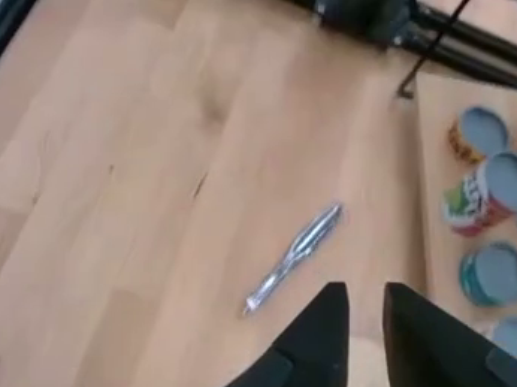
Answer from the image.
Robot, how far are your fingertips from the can at (495, 193)?
A: 380 mm B: 540 mm
A

